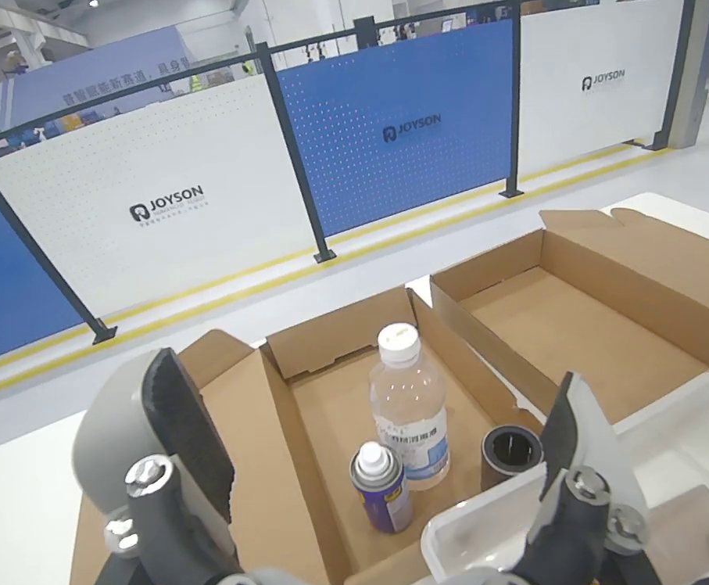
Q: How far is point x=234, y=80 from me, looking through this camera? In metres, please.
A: 2.077 metres
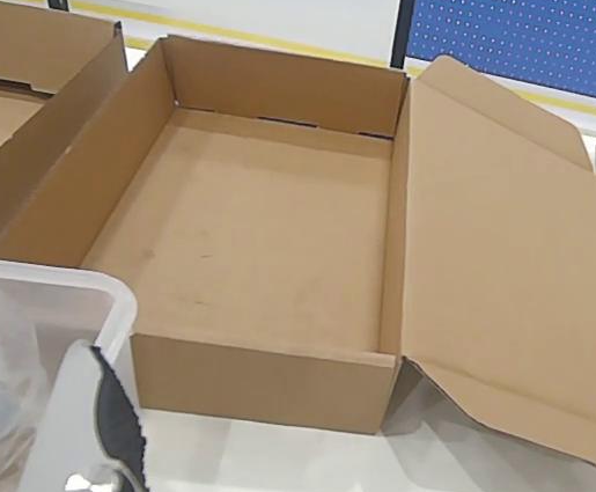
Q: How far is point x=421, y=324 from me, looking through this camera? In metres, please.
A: 0.280 metres
